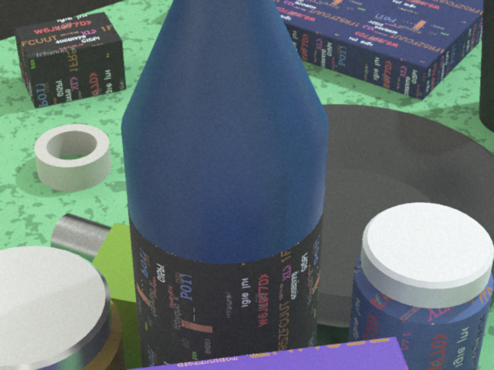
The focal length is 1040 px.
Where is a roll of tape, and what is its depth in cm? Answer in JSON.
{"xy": [72, 169], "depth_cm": 63.9}
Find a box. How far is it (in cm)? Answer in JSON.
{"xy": [70, 59], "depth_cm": 71.1}
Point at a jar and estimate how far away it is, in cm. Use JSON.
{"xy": [424, 285], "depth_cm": 42.0}
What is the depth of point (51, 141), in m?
0.663
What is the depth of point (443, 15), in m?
0.772
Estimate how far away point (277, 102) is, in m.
0.349
